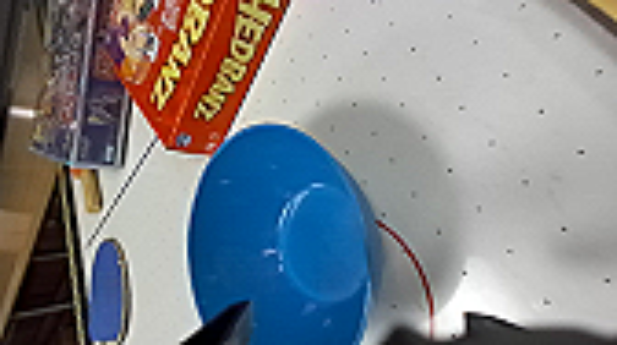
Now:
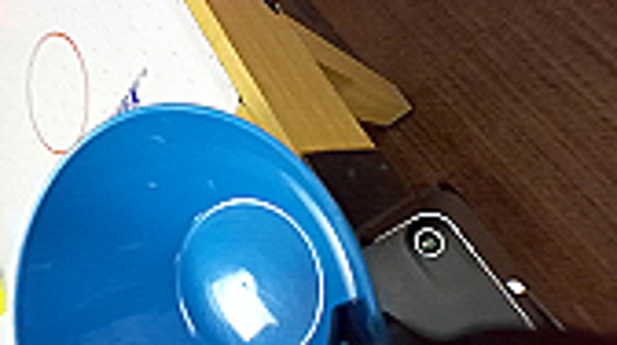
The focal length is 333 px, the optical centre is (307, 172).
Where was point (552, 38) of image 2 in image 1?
out of view
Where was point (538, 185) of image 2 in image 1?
out of view
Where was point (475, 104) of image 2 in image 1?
out of view
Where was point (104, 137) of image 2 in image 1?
moved
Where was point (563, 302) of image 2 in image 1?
out of view
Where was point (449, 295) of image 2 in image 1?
out of view
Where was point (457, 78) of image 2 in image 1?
out of view
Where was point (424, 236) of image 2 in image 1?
out of view
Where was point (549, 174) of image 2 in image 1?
out of view
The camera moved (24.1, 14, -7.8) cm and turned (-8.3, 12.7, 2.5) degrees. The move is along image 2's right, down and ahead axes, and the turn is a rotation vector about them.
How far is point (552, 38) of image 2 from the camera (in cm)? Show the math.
In image 1: out of view, so can't triangulate
Depth by eye ≈ 75.1 cm
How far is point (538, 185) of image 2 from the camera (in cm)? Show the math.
In image 1: out of view, so can't triangulate
Depth by eye ≈ 77.9 cm
